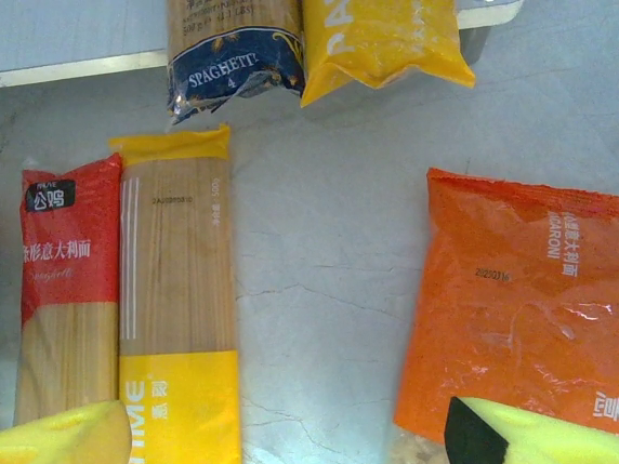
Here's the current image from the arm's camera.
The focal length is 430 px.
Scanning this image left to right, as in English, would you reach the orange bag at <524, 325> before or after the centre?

after

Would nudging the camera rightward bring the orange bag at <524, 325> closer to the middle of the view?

yes

